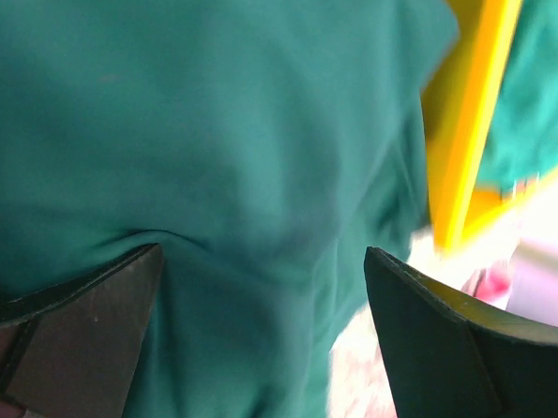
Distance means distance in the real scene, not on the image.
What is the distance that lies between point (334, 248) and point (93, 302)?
5.38 inches

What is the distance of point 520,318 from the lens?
0.076 m

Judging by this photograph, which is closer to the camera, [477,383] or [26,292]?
[477,383]

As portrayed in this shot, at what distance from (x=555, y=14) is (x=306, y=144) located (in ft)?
0.664

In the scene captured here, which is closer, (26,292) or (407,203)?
(26,292)

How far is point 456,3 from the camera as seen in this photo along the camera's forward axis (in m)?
0.180

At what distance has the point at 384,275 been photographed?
0.122 meters

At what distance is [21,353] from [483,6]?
213 millimetres

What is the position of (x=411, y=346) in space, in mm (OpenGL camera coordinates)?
(35, -37, -98)

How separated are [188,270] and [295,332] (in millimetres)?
71

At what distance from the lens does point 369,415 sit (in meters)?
0.395

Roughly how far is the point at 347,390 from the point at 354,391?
15 mm

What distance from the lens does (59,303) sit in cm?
8.4

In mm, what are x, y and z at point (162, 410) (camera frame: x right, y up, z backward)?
(-51, -88, -157)

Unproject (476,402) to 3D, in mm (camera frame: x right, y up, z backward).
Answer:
(36, -35, -67)

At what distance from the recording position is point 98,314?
0.098m

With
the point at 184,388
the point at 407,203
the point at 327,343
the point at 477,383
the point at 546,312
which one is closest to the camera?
the point at 477,383

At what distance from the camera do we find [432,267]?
1.206 feet

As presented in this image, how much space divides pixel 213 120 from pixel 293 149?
39mm

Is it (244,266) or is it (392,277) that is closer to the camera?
(392,277)

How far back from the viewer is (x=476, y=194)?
9.81 inches

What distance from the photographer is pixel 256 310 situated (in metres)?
0.173

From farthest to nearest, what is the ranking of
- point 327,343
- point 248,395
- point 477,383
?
point 327,343 > point 248,395 > point 477,383
